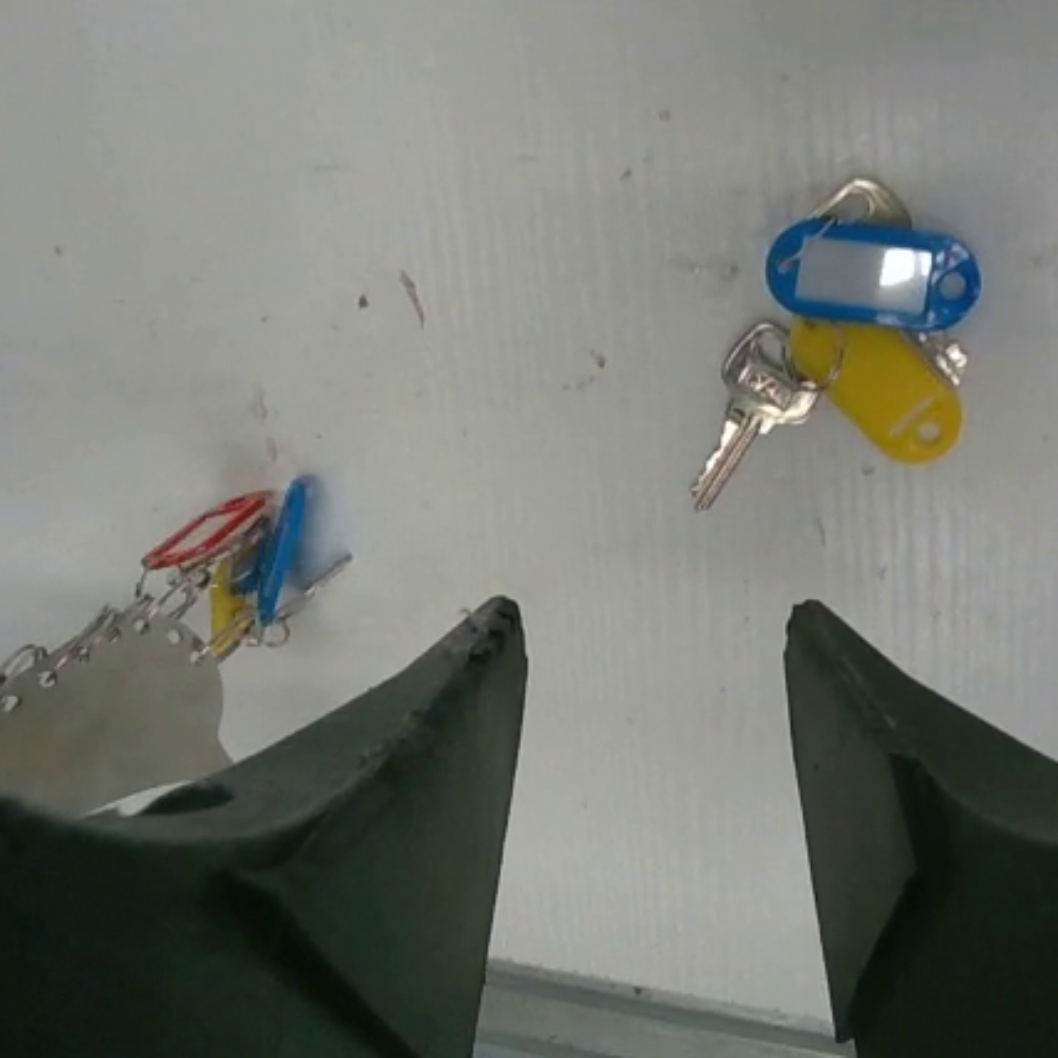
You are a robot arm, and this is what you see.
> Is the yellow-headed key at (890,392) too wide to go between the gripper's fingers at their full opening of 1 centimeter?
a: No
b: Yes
b
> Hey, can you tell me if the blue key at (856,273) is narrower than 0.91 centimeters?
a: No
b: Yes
a
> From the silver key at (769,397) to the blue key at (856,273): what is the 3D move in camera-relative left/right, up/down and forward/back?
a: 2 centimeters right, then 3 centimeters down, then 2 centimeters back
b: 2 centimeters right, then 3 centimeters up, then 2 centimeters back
b
